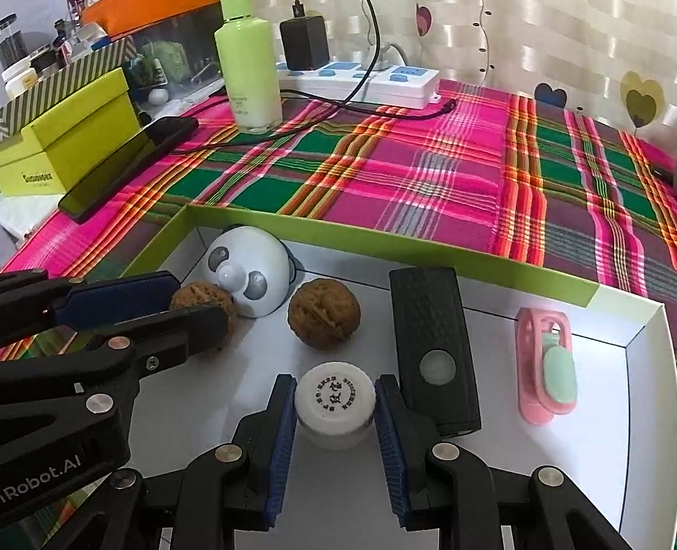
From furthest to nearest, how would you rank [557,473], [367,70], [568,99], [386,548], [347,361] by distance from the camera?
[568,99] → [367,70] → [347,361] → [386,548] → [557,473]

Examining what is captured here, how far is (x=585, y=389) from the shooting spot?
0.119 meters

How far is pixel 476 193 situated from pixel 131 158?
31.0 centimetres

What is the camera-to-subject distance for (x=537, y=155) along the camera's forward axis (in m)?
0.250

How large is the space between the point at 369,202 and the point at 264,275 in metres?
0.091

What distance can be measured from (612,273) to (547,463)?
124 millimetres

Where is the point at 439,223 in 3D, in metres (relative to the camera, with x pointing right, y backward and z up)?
(0.058, -0.196, 0.030)

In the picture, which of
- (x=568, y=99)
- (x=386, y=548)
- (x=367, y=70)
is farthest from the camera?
(x=568, y=99)

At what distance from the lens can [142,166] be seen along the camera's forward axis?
0.929 feet

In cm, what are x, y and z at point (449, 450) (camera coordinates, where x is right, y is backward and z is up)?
(2.7, -7.5, -4.2)

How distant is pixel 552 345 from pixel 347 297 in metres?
0.083

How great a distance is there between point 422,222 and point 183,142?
0.850 feet

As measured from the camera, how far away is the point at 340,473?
11.3 cm

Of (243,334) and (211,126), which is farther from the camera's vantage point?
(211,126)

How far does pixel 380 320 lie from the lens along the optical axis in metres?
0.154

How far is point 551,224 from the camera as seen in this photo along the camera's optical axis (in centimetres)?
19.0

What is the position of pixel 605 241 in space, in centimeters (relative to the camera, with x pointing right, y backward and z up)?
(17.1, -17.7, 2.4)

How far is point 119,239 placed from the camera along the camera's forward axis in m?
0.224

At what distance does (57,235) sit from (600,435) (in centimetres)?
40.6

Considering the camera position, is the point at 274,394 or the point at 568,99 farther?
the point at 568,99

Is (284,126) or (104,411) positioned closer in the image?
(104,411)

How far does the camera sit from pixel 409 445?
0.259ft

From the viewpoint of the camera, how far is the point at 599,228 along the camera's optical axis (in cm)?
18.5
